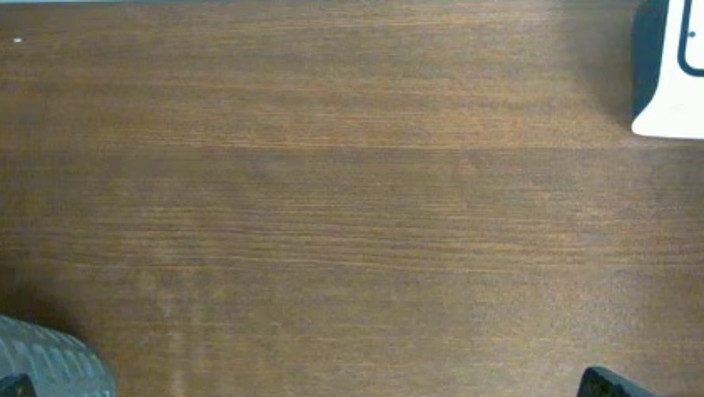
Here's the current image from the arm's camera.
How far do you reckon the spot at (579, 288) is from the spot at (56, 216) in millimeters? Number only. 441
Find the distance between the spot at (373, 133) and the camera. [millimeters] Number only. 478
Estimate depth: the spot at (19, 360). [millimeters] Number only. 273
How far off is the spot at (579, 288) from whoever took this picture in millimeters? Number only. 448
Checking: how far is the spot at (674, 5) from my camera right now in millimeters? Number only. 424
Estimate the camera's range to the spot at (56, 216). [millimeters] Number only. 450
